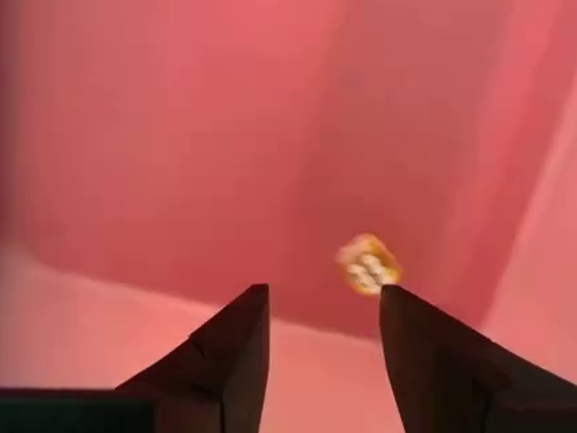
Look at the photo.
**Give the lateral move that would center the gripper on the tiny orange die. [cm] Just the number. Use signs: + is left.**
-2.1

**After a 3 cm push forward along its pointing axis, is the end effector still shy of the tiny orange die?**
yes

